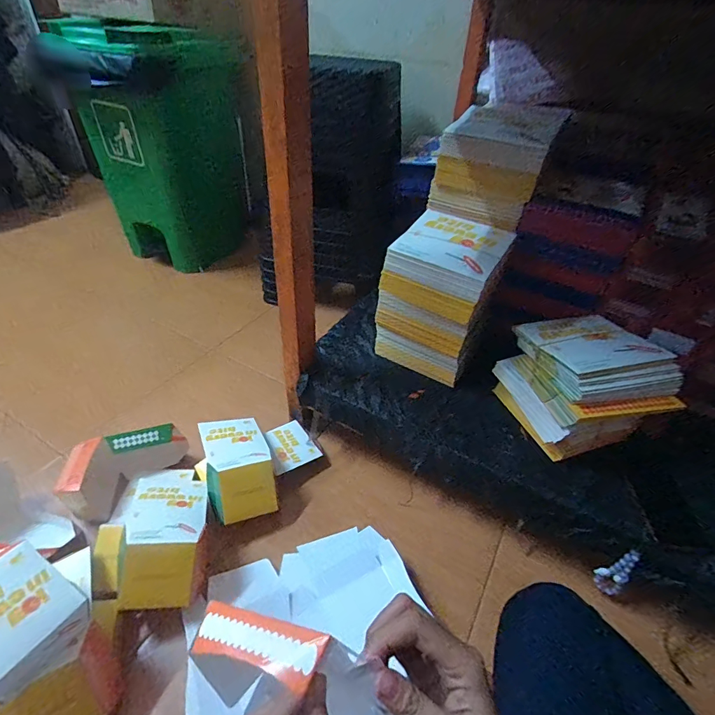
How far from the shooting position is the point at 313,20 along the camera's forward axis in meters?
1.250

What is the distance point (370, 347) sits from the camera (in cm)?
84.2

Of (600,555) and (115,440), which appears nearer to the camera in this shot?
(600,555)

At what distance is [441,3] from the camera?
101.2cm

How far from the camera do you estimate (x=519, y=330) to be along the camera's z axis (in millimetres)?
685

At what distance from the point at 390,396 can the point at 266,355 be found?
0.433 metres

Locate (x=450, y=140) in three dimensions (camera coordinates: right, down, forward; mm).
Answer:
(169, -393, 739)

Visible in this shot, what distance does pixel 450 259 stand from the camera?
0.668 m

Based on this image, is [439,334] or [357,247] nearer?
[439,334]

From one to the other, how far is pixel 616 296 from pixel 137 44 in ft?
3.893

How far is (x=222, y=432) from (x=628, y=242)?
2.479 feet

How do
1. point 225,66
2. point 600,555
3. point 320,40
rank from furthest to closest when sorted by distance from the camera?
1. point 320,40
2. point 225,66
3. point 600,555

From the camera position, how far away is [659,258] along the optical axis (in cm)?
60.7

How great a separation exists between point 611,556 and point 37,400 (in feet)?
3.794

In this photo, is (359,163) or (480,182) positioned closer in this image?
(480,182)

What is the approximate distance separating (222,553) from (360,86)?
992 mm

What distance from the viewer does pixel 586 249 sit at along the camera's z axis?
2.189ft

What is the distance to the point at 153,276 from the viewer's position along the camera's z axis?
54.43 inches

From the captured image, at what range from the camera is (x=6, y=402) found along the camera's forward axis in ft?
2.943

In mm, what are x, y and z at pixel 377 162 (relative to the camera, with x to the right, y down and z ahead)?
(50, -483, 1009)

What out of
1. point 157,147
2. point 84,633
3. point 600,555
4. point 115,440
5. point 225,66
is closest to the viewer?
point 84,633

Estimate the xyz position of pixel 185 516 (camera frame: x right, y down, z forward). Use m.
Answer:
(-0.259, 0.238, 0.612)

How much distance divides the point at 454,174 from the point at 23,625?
89.3cm
